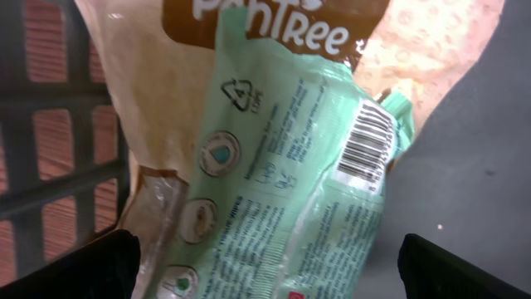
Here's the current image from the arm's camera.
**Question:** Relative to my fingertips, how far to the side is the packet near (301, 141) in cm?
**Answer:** 1.2 right

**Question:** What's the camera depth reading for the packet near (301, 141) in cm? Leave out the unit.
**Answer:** 8.4

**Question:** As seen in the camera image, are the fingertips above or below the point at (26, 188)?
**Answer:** below

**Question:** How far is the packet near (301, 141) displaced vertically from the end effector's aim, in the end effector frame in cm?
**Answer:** 3.8 up

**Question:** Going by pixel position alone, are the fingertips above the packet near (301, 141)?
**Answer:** no

